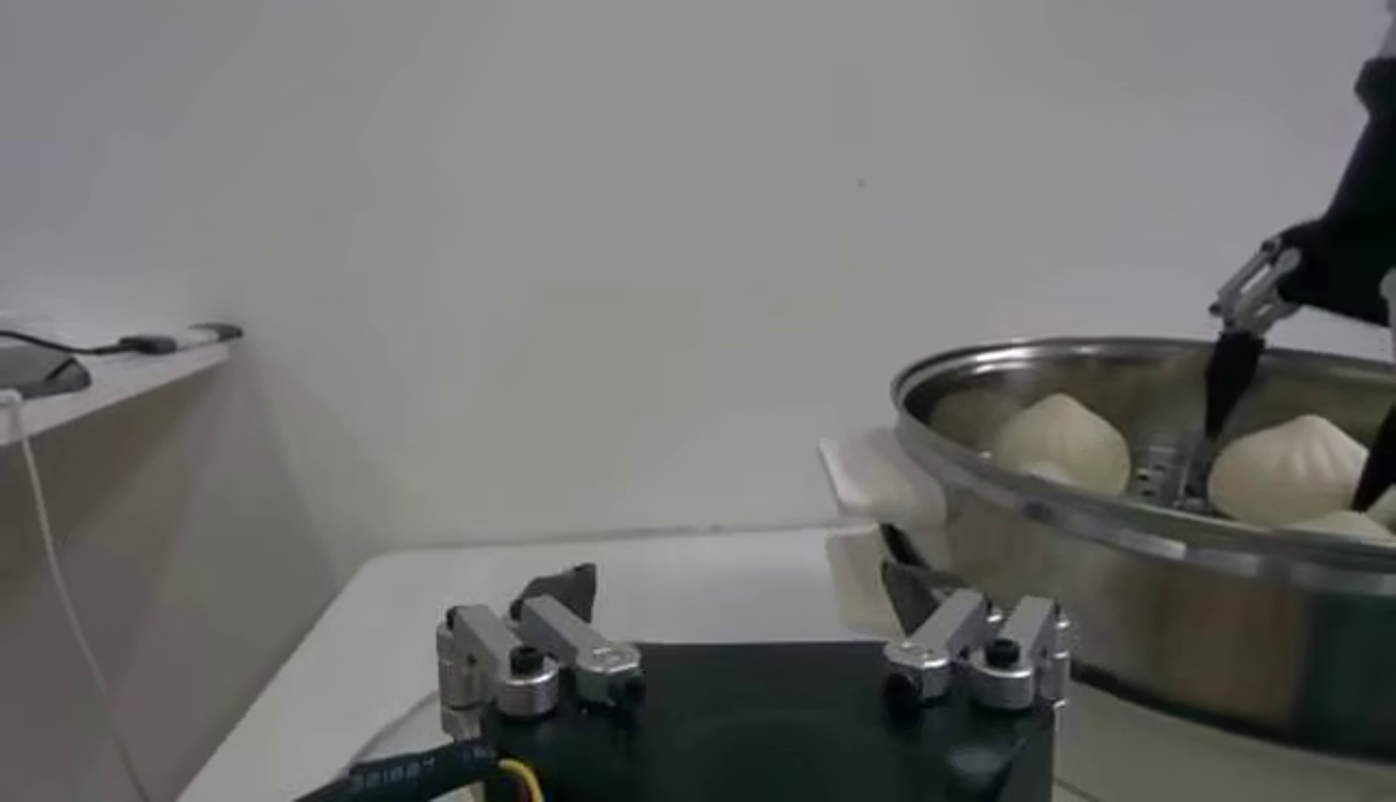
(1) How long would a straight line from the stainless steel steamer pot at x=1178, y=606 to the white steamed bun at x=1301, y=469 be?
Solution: 201 millimeters
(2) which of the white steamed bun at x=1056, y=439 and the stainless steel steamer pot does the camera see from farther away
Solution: The white steamed bun
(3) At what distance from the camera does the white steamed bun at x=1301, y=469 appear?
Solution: 363 millimeters
